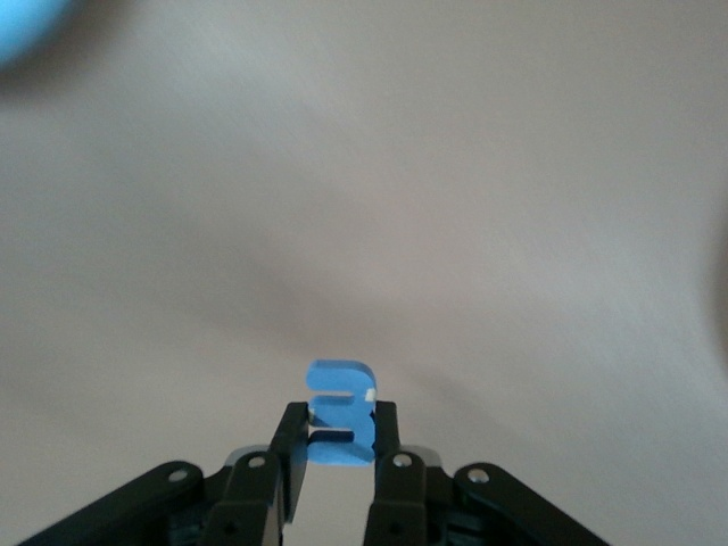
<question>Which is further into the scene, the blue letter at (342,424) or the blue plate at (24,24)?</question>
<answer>blue plate</answer>
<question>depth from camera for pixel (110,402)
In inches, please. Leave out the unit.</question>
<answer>9.8</answer>
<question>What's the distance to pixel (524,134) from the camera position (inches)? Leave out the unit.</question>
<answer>8.1</answer>
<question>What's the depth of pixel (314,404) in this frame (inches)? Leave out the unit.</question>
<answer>5.8</answer>
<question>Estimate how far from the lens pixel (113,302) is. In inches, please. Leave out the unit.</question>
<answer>9.5</answer>
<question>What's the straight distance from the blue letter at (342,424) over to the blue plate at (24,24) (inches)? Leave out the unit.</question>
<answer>9.1</answer>
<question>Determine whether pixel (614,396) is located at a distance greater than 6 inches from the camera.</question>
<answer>yes</answer>
